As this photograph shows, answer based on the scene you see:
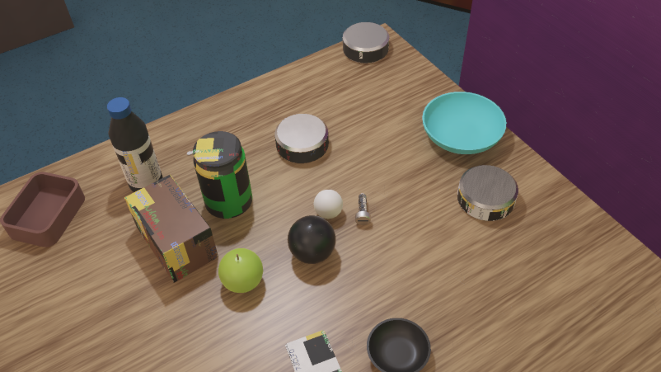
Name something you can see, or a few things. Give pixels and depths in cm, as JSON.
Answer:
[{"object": "jar", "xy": [222, 174], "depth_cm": 89.9}, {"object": "can", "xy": [302, 138], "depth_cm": 103.1}, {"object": "ball", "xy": [328, 204], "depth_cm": 94.3}, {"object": "bowl", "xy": [398, 347], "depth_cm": 83.5}]

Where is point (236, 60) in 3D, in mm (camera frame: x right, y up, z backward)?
(-362, 480, -2520)

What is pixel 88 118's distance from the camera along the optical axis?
233.4 centimetres

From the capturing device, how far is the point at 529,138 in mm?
1438

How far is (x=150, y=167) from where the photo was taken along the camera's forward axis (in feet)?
3.220

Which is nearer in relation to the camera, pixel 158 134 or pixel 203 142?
pixel 203 142

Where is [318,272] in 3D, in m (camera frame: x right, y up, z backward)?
(-0.017, -0.120, -0.914)

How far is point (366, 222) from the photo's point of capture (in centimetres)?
95.7

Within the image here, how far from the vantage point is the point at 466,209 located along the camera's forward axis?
96.5 centimetres

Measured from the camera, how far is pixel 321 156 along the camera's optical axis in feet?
3.436

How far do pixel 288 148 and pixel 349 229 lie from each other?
16.5 centimetres

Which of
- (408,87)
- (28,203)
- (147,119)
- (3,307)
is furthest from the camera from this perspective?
(147,119)

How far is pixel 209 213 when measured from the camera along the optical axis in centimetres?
98.6

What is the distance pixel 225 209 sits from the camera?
3.128 feet

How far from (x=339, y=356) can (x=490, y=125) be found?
466mm

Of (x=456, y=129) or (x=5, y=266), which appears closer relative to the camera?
(x=5, y=266)

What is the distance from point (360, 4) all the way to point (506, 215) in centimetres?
194.9

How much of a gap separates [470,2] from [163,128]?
1919 mm
